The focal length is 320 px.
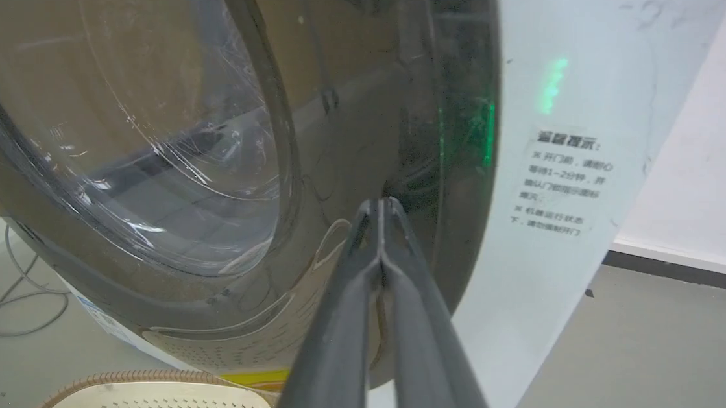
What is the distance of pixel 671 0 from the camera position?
0.268 ft

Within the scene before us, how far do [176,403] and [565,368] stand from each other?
0.601 meters

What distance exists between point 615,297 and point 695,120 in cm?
38.3

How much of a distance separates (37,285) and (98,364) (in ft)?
1.032

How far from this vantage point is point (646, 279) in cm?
69.6

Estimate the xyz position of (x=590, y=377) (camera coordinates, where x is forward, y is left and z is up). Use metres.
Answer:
(0.527, -0.389, -0.300)

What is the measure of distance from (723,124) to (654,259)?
315 millimetres

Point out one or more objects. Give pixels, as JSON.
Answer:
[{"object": "white label", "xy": [562, 183]}]

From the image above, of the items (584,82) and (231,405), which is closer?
(584,82)

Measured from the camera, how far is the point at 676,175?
0.559 meters

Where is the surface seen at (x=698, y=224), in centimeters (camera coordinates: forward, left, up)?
(59.5, -68.2, -4.4)

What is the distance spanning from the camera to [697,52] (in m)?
0.086

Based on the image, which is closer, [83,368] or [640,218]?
[83,368]

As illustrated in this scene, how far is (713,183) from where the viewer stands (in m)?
0.544

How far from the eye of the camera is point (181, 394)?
0.384m

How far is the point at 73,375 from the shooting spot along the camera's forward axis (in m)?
0.538

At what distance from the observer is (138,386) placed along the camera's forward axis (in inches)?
14.88
